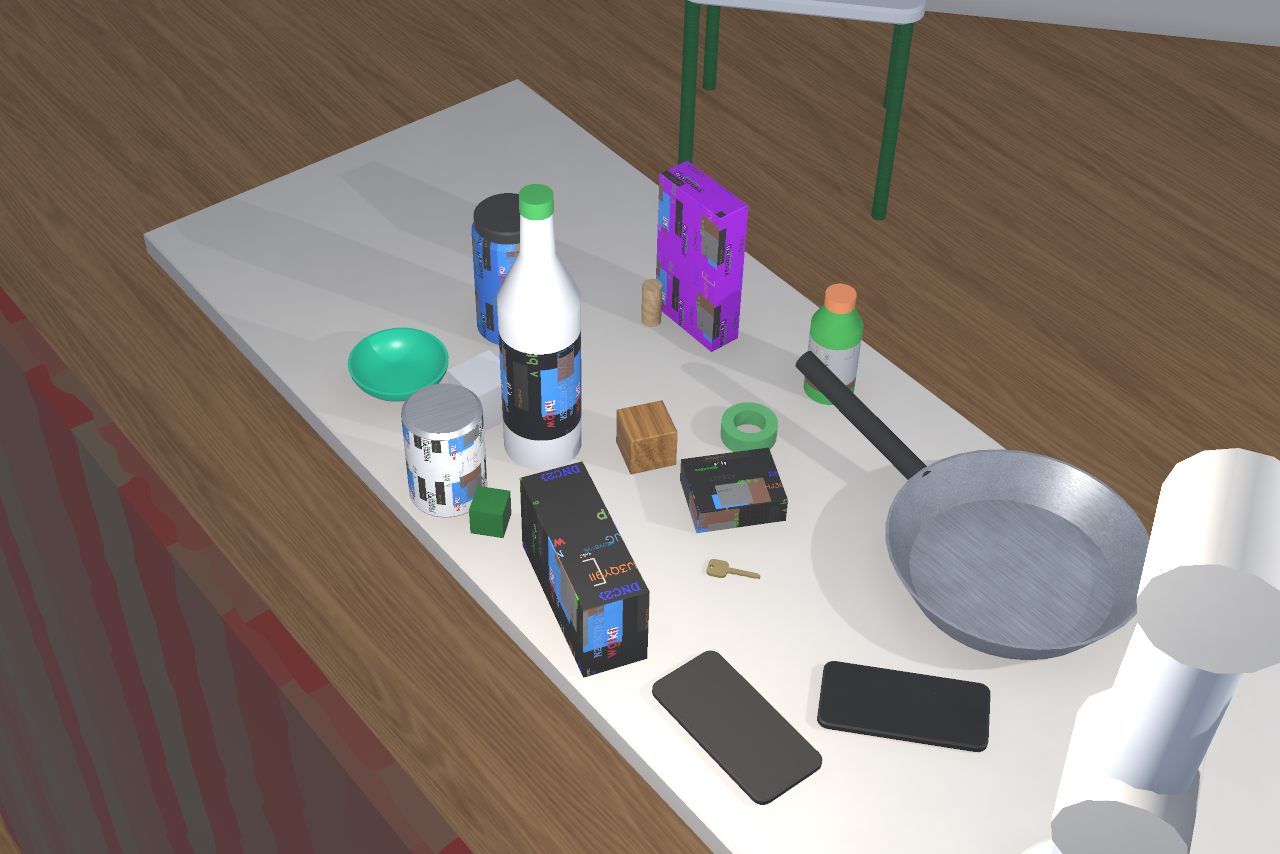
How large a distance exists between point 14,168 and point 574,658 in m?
2.35

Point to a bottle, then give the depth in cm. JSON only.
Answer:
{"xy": [540, 344], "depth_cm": 157.3}

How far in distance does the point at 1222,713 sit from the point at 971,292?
2.16 m

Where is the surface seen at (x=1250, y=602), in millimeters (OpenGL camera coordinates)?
(347, -100, -996)

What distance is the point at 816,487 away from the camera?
167.7 centimetres

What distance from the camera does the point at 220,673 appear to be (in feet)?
2.87

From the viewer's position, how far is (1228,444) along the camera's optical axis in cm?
295.0

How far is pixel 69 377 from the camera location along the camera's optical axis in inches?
36.72

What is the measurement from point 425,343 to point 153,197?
1782mm

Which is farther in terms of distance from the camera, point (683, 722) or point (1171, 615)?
point (683, 722)

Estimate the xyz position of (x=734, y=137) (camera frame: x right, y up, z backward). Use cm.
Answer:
(19.2, 58.9, -355.8)

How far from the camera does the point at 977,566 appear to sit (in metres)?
1.60

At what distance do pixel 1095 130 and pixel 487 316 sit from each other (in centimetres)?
217.6

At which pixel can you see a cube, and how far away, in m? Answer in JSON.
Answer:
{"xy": [646, 437], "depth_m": 1.655}

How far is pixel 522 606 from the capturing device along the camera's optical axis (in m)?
1.56

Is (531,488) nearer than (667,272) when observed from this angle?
Yes

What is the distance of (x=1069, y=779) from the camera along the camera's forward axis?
119.6 cm

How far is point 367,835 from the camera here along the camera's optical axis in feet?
2.55

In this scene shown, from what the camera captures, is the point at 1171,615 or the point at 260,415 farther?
the point at 260,415
